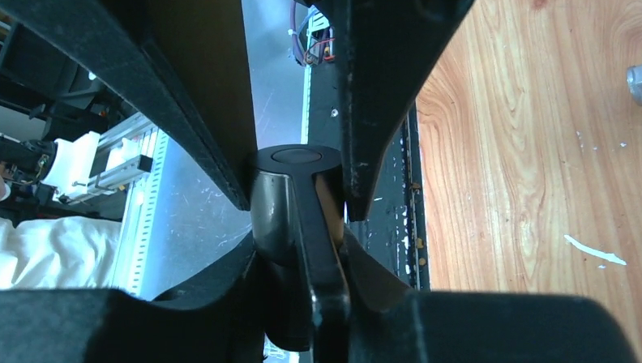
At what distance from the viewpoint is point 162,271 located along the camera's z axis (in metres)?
0.534

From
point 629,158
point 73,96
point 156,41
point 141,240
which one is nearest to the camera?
point 156,41

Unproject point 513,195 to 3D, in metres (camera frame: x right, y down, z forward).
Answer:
(0.145, 0.011, 0.262)

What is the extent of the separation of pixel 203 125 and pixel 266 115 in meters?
0.414

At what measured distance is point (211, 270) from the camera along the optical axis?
90mm

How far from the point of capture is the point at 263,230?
10.1 centimetres

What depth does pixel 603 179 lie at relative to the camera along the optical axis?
0.760 ft

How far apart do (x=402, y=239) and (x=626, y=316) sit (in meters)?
0.153

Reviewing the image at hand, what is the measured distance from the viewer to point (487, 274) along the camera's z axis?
10.16 inches

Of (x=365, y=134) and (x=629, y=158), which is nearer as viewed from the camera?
(x=365, y=134)

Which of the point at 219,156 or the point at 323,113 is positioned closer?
the point at 219,156

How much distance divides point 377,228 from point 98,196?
750 mm

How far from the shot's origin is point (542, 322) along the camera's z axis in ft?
0.106

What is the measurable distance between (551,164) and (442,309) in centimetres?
27.1

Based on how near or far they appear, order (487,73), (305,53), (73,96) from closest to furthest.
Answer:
(487,73), (305,53), (73,96)

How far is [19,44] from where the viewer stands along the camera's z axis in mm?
2392

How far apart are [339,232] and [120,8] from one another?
0.078m

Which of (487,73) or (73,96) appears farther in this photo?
(73,96)

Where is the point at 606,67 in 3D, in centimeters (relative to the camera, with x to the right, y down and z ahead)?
(20.5, -8.2, 24.9)

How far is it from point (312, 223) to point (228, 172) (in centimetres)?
2.7

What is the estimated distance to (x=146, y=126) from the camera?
2.273 ft

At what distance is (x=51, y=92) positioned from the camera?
2490 millimetres

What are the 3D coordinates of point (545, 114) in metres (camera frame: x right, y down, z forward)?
(0.172, -0.051, 0.265)
